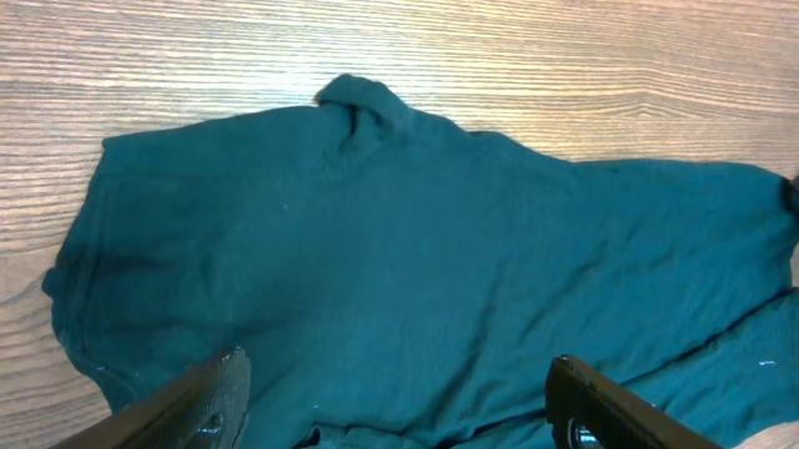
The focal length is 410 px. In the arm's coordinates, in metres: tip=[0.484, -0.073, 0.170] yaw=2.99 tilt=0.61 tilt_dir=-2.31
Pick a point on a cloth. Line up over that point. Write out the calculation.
Cloth: pixel (353, 238)
Spot straight below the gripper: (298, 288)
Offset right in the picture: about 0.036 m
Offset up in the picture: about 0.032 m
Picture right, in the arm's axes = (cos(yaw), sin(yaw)) = (cos(2.99), sin(2.99)) = (-0.989, 0.151)
Picture up, in the arm's axes = (-sin(yaw), cos(yaw)) = (-0.151, -0.989)
Move = offset right * picture right + offset up * picture up = 0.036 * (-0.989, 0.151) + 0.032 * (-0.151, -0.989) = (-0.040, -0.026) m
New position = tip + move = (0.484, -0.073) + (-0.040, -0.026) = (0.444, -0.099) m
Distance to move = sqrt((-0.040)^2 + (-0.026)^2) = 0.048 m
Lined up already (within 0.02 m)? 0.048 >= 0.02, so no
